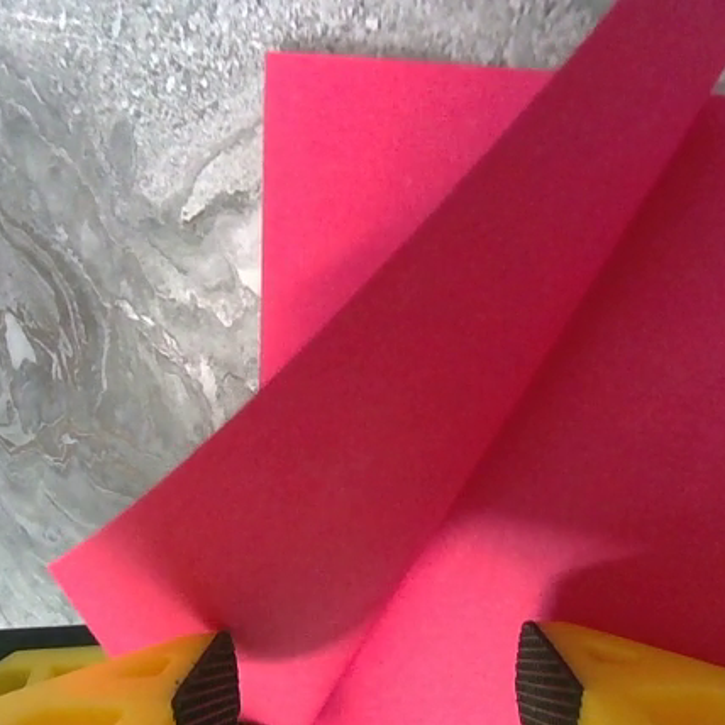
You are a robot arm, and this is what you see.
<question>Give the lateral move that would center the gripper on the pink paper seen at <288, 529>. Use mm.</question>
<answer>11 millimeters to the left</answer>
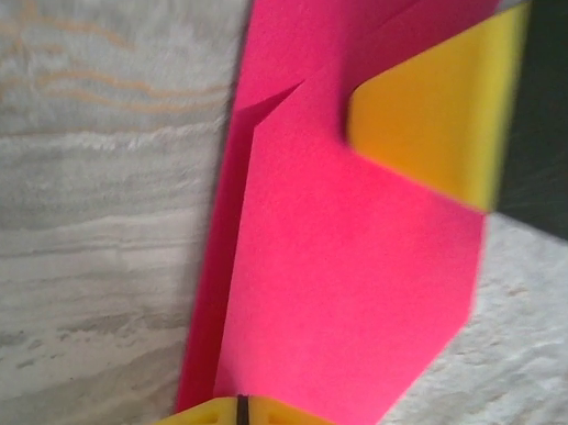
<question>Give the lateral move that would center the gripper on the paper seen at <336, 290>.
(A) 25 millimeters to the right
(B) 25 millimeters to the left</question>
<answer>A</answer>
